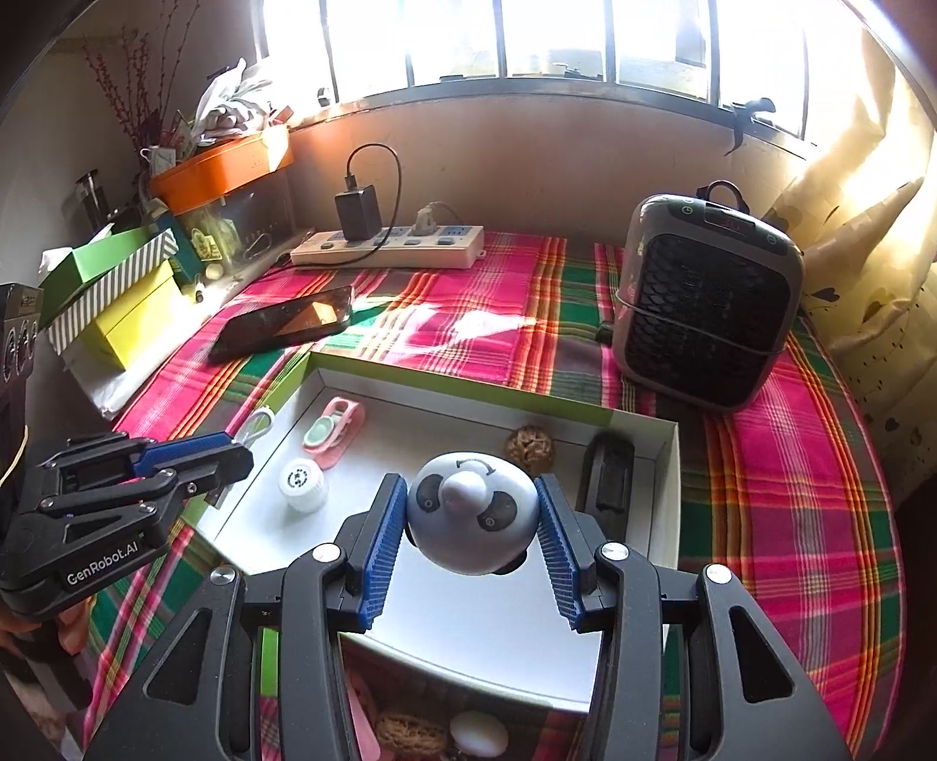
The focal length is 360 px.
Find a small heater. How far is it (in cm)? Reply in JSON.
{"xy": [707, 297], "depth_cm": 16.6}
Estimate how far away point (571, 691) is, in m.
0.11
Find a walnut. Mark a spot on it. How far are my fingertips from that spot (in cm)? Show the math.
Where the fingertips would meet: pixel (468, 491), depth ≈ 12.9 cm
Walnut: pixel (528, 448), depth ≈ 18.2 cm
Forward = object depth − fingertip depth = 18.2 − 12.9 = 5.3 cm
Right of the fingertips ≈ 3.1 cm
Down from the fingertips ≈ -0.8 cm
Straight-line distance = √(forward² + right² + down²) = √(5.3² + 3.1² + (-0.8)²) = 6.2 cm
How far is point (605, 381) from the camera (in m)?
0.24
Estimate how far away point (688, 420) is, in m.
0.21
